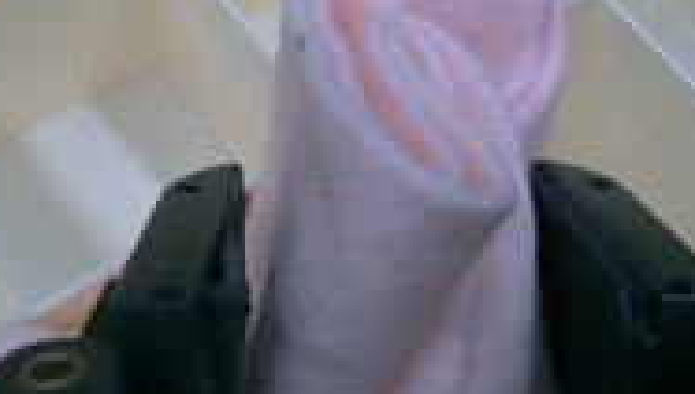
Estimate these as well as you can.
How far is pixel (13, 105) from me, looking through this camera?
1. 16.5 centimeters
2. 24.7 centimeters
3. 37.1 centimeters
1
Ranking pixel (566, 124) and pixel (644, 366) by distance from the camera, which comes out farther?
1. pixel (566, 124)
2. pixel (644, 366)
1
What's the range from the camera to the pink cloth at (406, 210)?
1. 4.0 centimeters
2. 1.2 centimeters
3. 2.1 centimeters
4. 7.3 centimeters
4
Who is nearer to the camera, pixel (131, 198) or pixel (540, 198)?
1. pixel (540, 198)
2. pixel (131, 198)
1
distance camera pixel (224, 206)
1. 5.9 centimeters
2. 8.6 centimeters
2
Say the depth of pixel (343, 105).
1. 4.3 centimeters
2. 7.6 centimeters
2
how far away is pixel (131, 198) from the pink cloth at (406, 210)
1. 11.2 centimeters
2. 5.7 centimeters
1
